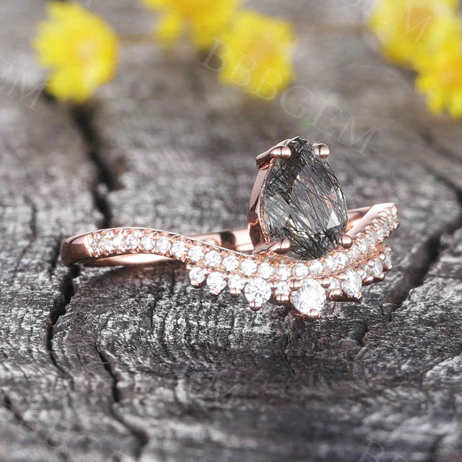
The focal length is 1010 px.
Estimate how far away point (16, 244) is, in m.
0.07
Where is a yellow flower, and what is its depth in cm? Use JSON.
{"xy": [258, 54], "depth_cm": 9.3}
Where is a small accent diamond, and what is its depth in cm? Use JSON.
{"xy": [309, 297], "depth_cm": 5.8}
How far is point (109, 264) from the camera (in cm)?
6.6
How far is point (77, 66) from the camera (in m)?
0.09
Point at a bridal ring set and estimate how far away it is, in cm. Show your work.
Position in the image: (271, 243)
Edge pixels: (63, 257), (396, 227)
Apparent size = sqrt((396 - 63)^2 + (257 - 227)^2) = 334 px
Real size ≈ 2.0 cm
Depth = focal length * real size / apparent size = 1010 * 2.0 / 334 = 6.0 cm
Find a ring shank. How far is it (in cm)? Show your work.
Position in the image: (213, 239)
Edge pixels: (63, 260), (387, 204)
Apparent size = sqrt((387 - 63)^2 + (260 - 204)^2) = 329 px
Real size ≈ 2.1 cm
Depth = focal length * real size / apparent size = 1010 * 2.1 / 329 = 6.4 cm
